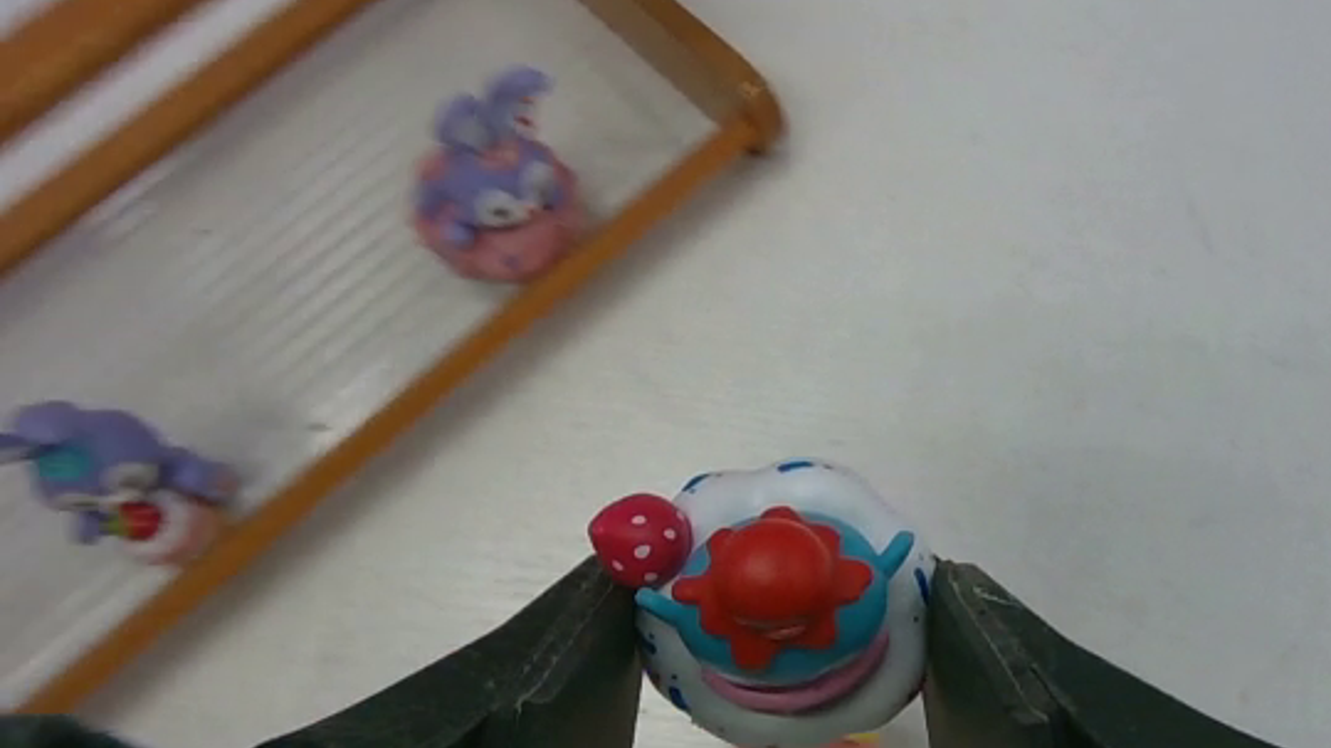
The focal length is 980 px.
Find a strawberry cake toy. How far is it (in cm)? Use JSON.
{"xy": [781, 583], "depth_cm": 10.7}
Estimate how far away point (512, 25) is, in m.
0.40
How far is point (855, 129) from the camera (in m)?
0.37
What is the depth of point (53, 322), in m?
0.37
